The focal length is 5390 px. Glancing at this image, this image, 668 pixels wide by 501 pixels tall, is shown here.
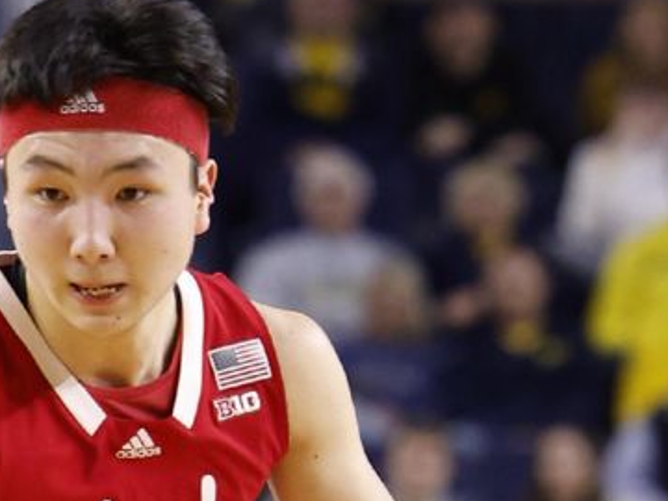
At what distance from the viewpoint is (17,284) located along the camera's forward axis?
25.8ft

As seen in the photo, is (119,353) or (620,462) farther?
(620,462)

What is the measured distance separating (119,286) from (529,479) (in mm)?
9692

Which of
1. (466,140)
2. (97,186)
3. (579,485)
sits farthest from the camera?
(466,140)

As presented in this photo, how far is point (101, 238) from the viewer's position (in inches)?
286

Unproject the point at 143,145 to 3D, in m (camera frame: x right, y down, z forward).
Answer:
(-0.26, -0.14, 7.39)

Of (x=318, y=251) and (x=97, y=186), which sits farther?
(x=318, y=251)

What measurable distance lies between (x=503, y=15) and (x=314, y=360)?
464 inches

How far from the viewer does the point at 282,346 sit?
26.7 feet

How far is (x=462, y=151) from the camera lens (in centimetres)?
1914

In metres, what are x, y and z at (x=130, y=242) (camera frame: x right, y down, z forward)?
(-0.28, -0.01, 7.35)

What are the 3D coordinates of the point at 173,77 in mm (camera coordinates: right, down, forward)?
(-222, -240, 7464)

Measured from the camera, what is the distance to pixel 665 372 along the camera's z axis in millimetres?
17597

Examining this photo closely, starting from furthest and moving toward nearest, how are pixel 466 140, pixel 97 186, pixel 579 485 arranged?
pixel 466 140 → pixel 579 485 → pixel 97 186

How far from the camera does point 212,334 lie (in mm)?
8021

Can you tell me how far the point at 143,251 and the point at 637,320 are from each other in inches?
419

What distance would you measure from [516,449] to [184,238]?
9.81 meters

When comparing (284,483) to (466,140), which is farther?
(466,140)

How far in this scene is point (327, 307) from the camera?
1817 centimetres

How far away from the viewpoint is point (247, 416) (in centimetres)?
796

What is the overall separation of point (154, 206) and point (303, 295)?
10791mm

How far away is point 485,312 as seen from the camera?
17885mm

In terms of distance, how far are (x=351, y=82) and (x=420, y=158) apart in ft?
2.01
